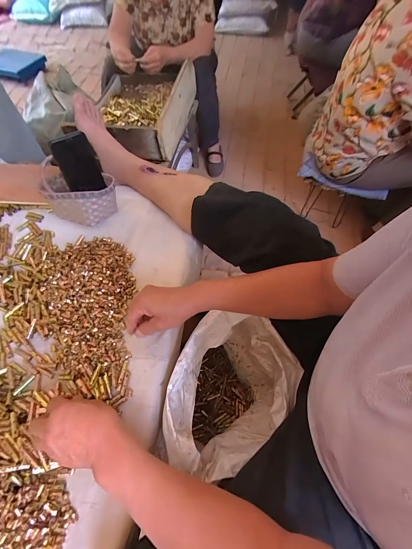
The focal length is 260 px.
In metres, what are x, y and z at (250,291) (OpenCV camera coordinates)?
(0.074, 0.028, 0.431)

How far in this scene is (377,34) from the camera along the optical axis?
86.3 cm

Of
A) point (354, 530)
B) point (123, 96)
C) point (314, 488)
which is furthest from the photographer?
point (123, 96)

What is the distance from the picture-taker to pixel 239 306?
444 millimetres

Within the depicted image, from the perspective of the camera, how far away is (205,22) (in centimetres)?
111.5

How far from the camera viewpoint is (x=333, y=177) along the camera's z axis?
42.33 inches

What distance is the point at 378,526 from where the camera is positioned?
0.238 meters

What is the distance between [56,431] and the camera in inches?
13.50

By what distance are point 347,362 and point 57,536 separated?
46.5 centimetres

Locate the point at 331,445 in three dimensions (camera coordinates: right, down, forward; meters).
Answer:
(0.163, 0.222, 0.339)

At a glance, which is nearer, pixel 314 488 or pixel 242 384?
pixel 314 488

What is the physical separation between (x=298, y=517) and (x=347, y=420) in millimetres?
171

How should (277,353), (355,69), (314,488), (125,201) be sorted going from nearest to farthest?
(314,488) < (277,353) < (125,201) < (355,69)

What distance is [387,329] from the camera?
27.7cm

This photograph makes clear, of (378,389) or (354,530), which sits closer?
(378,389)

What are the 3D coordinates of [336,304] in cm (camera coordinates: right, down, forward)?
(21.0, 4.8, 41.9)

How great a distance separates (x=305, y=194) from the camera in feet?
4.855

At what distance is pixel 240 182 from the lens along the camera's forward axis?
1522mm

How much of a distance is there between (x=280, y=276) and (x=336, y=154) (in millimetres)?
820

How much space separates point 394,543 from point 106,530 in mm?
368

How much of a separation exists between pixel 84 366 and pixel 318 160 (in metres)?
1.130

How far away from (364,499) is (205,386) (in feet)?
1.834

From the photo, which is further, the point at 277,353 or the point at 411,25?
the point at 411,25
